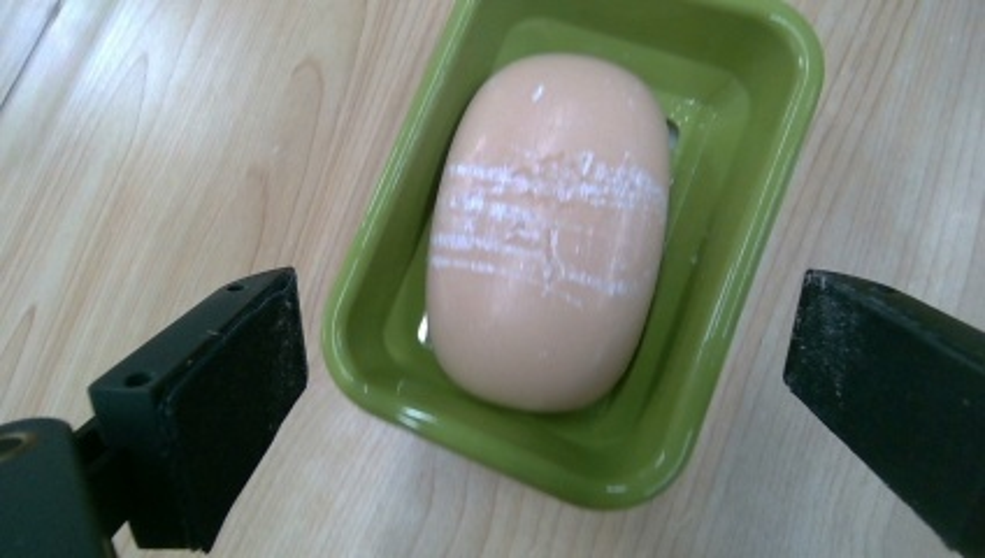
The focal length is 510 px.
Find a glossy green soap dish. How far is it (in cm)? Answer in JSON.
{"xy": [723, 54], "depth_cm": 13.1}
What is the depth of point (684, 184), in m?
0.146
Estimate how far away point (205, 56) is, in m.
0.184
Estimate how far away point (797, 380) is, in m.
0.092
